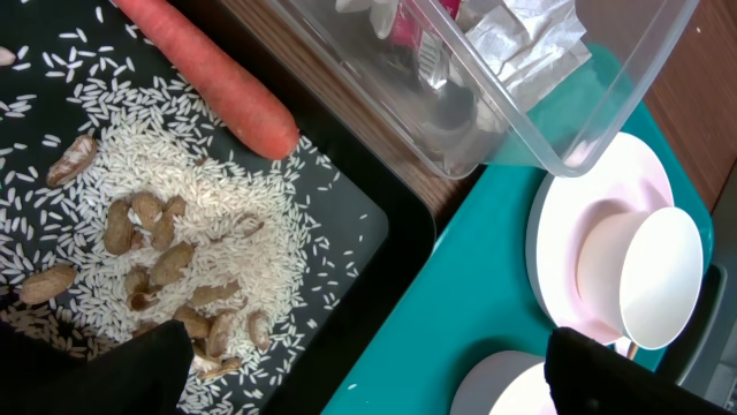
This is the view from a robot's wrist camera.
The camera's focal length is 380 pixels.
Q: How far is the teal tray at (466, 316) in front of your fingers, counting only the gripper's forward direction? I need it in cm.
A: around 15.1 centimetres
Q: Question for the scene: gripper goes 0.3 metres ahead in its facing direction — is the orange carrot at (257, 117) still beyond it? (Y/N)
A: N
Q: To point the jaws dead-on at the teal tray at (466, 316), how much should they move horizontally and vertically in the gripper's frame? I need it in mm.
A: right 75 millimetres, then down 128 millimetres
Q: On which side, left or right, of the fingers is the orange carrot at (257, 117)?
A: left
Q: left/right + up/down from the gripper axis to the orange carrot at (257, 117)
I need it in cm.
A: left 5.6 centimetres, then up 3.0 centimetres
